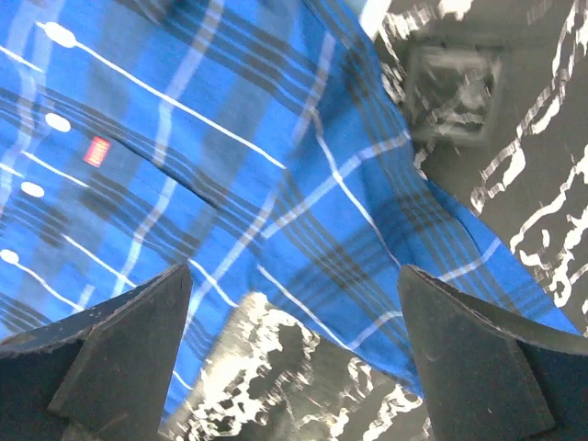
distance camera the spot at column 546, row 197 about 27.8 centimeters
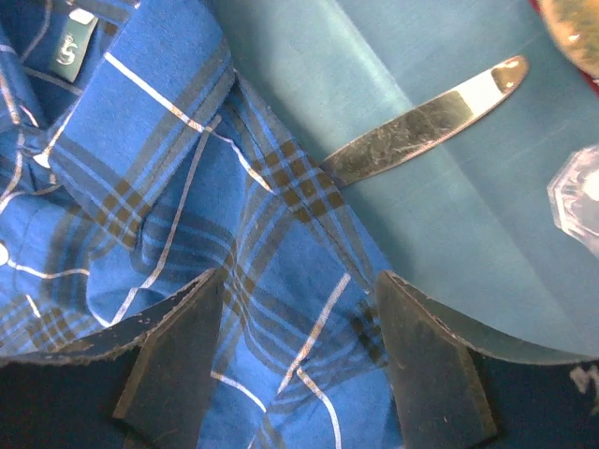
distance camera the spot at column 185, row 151 about 16.4 centimeters
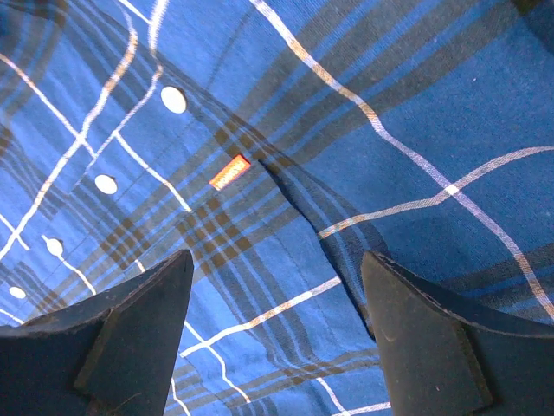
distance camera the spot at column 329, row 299 about 18.0 centimeters
